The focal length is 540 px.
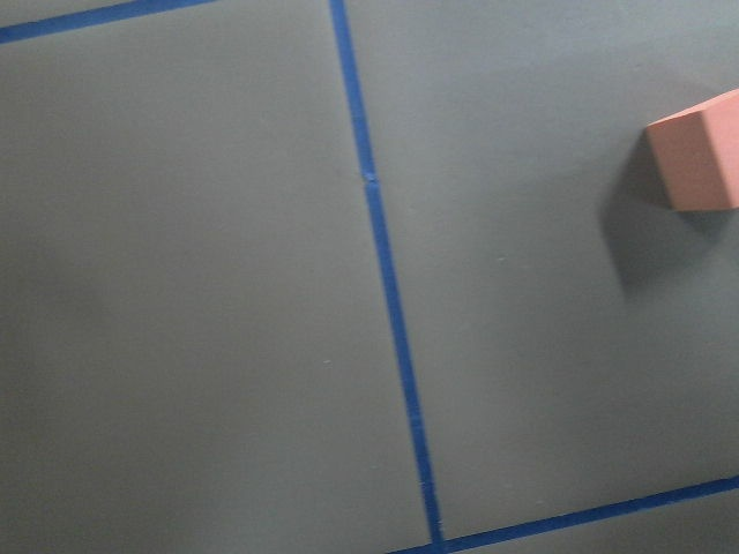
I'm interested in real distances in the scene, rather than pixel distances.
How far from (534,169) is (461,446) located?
19.6cm

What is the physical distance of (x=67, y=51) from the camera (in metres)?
0.343

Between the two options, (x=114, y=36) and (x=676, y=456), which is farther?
(x=676, y=456)

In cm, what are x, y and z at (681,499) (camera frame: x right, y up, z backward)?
(22.3, -15.6, -38.2)

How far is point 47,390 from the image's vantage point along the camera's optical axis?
35.9 centimetres

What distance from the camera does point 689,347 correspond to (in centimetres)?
37.3

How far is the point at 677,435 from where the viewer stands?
0.378m

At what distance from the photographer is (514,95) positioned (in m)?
0.355

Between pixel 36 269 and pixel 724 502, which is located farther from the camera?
pixel 724 502

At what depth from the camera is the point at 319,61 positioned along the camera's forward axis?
1.145 ft

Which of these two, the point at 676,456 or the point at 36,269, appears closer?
the point at 36,269

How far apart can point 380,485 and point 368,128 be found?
9.56 inches

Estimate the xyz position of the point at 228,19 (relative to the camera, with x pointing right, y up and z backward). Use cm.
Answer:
(-9.1, 16.8, -34.5)

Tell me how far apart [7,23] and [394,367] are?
0.335m

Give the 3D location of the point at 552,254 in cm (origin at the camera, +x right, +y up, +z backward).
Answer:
(12.4, 1.7, -36.5)

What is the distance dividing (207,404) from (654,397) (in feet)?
1.014

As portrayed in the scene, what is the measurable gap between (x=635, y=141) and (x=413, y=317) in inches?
7.51

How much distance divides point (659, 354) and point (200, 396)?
1.041 ft

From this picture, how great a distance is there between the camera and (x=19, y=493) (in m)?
0.363

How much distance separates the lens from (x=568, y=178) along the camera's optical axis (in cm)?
36.1

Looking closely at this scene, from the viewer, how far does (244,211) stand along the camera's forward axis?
35.5 cm
